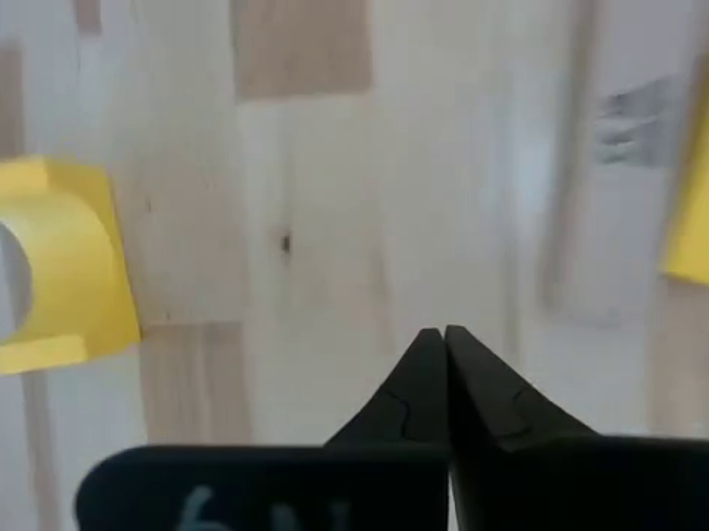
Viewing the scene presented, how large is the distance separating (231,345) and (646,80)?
15.8 cm

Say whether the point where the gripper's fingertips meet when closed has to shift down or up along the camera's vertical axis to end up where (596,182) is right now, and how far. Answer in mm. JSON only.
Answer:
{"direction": "up", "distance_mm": 45}

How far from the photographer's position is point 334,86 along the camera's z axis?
160 millimetres

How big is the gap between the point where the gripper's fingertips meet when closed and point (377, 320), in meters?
0.057

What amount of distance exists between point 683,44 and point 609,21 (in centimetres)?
2.4

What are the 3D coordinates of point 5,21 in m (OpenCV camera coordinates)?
(-0.117, -0.082, 0.168)

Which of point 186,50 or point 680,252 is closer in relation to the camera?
point 680,252

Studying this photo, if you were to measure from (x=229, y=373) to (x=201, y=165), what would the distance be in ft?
0.236

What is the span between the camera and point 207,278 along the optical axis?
0.168 meters

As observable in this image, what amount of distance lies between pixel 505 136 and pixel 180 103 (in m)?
0.109

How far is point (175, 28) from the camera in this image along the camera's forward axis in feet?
0.536

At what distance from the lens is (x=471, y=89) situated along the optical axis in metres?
0.156

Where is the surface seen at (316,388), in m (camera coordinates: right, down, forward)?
(-0.013, 0.043, 0.167)

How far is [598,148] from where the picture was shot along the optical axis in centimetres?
14.1

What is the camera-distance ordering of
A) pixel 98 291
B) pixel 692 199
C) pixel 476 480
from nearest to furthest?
1. pixel 476 480
2. pixel 692 199
3. pixel 98 291

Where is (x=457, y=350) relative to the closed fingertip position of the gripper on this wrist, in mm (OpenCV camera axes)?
(1, -3, -18)

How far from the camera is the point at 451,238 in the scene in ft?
0.524

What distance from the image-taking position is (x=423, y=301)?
0.531 ft

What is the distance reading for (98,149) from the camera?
0.552 ft

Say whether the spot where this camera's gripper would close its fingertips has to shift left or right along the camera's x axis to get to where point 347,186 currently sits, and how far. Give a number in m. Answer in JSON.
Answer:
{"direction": "left", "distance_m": 0.020}

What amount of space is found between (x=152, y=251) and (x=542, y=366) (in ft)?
0.458

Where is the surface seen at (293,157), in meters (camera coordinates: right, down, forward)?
(-0.020, -0.036, 0.163)

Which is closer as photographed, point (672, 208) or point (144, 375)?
point (672, 208)

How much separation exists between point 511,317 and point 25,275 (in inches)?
6.64

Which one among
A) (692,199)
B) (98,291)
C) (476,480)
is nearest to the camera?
(476,480)

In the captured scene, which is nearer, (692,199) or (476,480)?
(476,480)

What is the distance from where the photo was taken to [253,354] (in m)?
0.168
